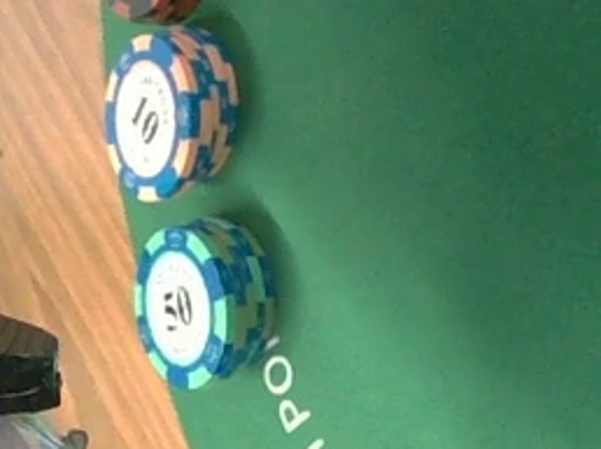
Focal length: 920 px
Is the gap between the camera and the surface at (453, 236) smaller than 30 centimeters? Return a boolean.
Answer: True
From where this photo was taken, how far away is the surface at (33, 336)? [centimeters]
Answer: Roughly 11.1 centimeters.
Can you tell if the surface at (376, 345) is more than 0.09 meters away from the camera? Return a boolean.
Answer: True
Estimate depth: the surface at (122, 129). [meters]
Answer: Roughly 0.239 meters.
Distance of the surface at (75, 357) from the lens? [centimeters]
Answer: Roughly 30.8 centimeters.
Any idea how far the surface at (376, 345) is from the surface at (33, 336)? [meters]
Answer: Roughly 0.098 meters.
